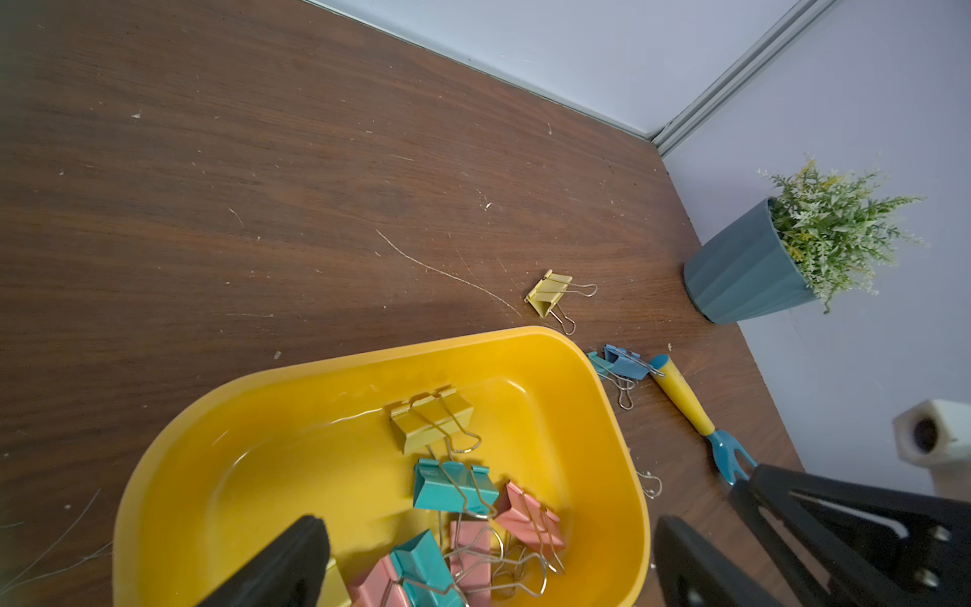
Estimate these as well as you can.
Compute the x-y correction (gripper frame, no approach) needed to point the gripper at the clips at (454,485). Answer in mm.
It's 20 mm to the left and 90 mm down.
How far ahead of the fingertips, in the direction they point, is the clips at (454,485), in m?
Something like 0.085 m.
